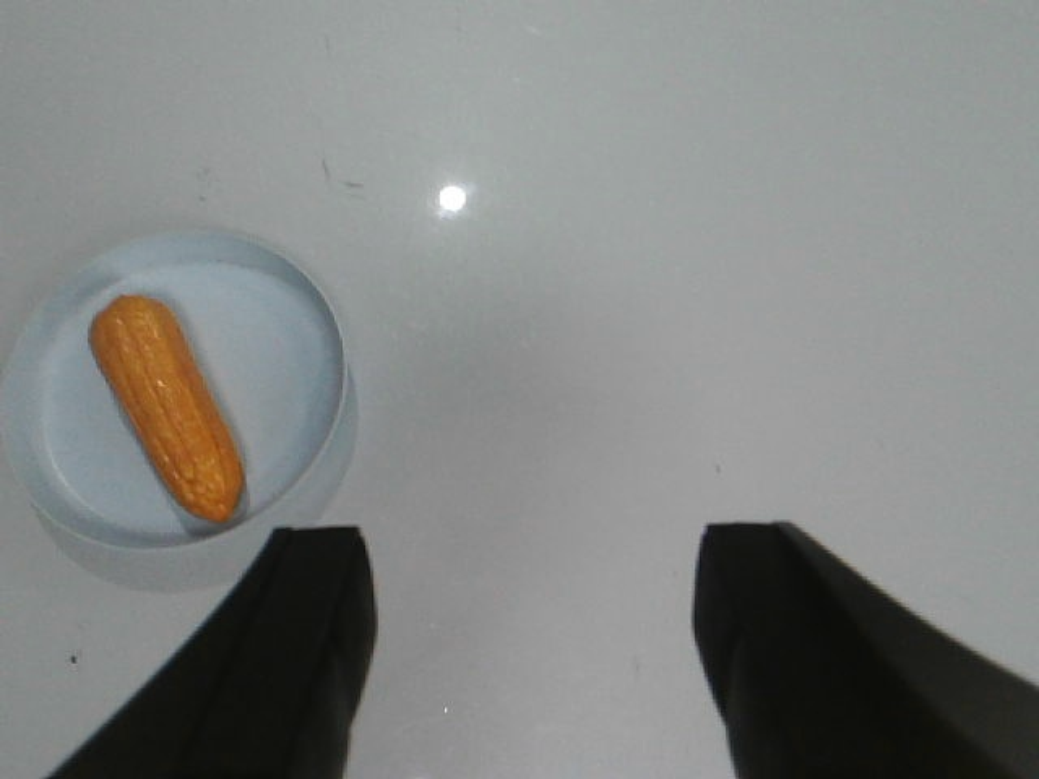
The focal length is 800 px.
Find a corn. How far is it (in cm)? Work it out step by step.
Position in the image: (142, 352)
Edge pixels: (116, 299), (226, 520)
Size in the image = sqrt((226 - 116)^2 + (520 - 299)^2) = 247 px
Actual size: about 13.1 cm
Depth = focal length * actual size / size in the image = 800 * 13.1 / 247 = 42.4 cm
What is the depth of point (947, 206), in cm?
49.8
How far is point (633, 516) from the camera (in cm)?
43.7
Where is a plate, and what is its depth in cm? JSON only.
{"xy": [257, 320], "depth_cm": 46.7}
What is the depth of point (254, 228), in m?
0.49
